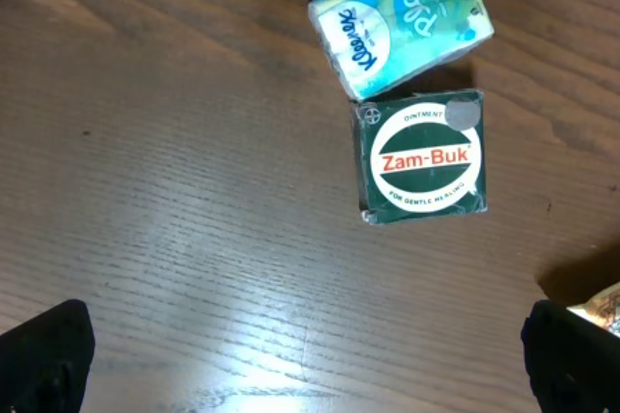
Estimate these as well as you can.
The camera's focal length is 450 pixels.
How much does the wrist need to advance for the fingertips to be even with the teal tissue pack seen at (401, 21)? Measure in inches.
5.5 inches
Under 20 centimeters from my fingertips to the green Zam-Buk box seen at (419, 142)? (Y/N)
Y
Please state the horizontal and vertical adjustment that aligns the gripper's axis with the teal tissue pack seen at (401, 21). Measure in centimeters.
4.4 centimeters right and 4.3 centimeters up
